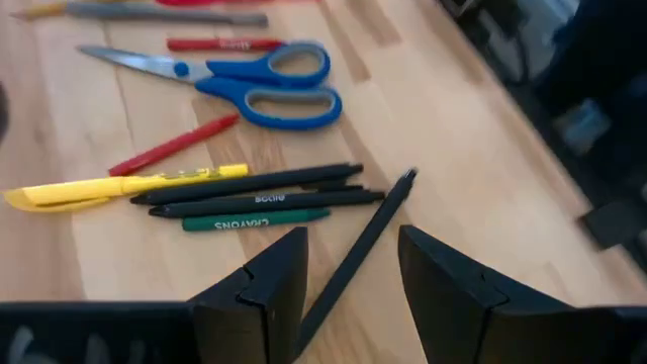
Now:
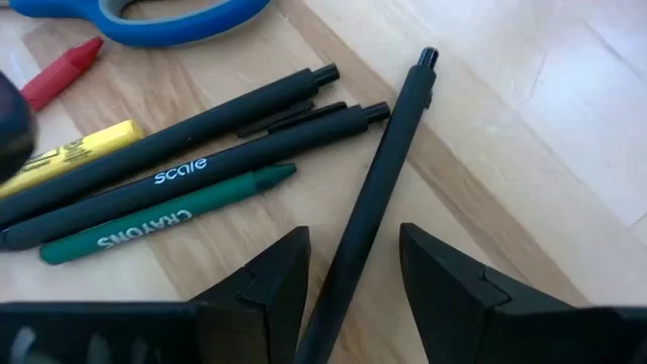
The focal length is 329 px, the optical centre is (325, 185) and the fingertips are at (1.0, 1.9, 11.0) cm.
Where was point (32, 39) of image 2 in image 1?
[196, 103]
